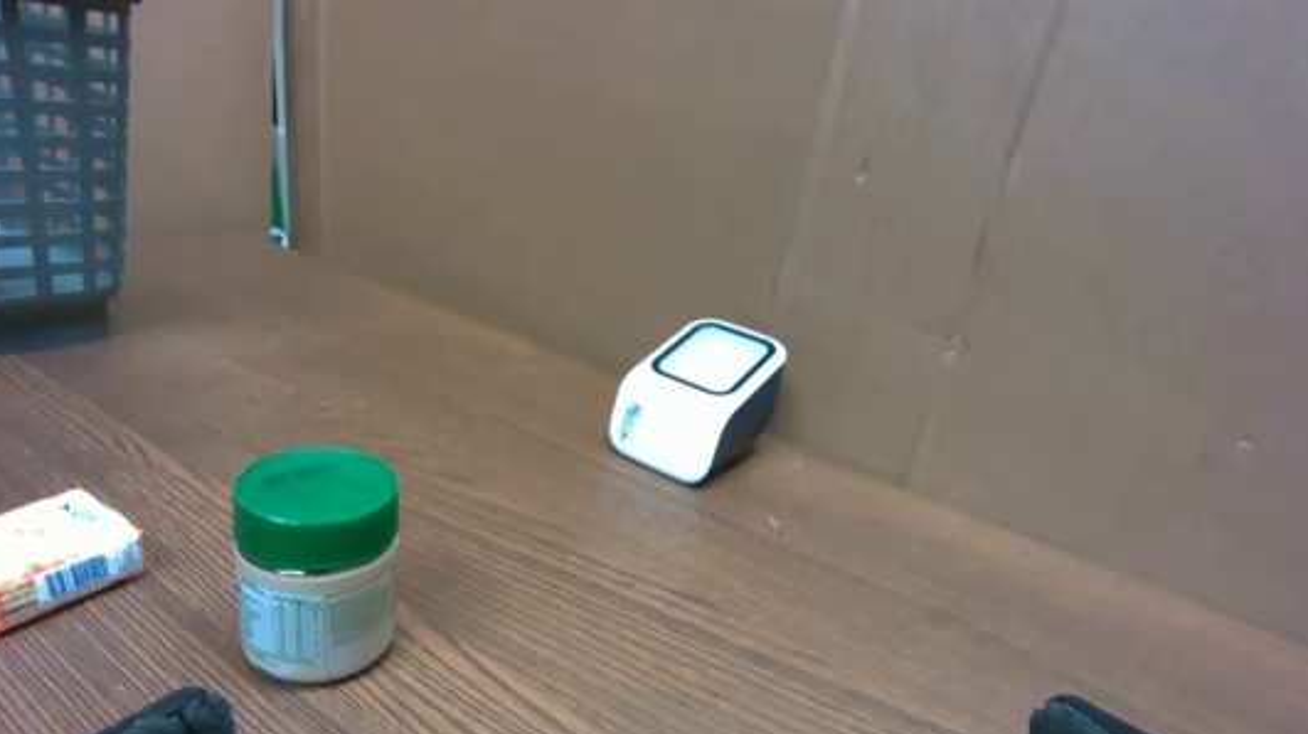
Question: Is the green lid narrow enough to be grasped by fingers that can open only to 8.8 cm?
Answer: yes

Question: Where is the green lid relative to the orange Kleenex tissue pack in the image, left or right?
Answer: right

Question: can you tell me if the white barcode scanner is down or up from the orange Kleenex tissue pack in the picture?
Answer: up

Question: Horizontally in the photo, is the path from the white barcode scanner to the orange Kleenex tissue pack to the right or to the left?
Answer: left

